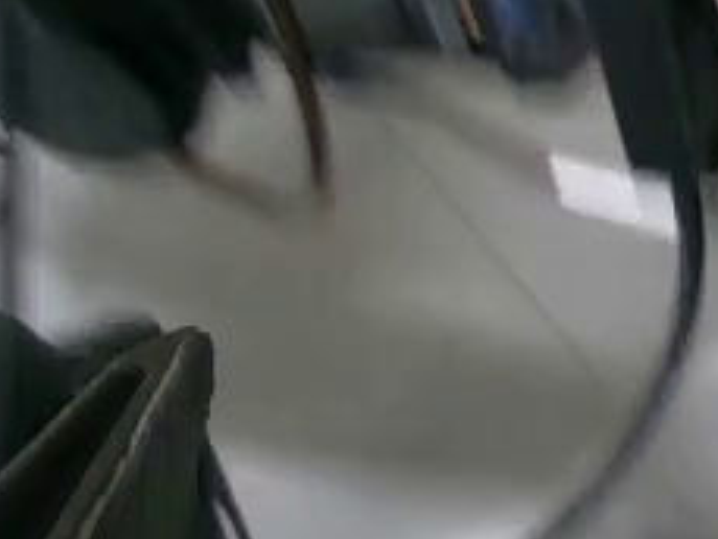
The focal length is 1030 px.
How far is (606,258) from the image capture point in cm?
77.8

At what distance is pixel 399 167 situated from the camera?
2.258 feet

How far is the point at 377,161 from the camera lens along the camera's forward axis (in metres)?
0.684

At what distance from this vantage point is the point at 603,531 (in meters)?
0.858

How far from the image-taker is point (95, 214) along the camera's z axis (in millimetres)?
693

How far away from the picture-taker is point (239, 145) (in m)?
0.679
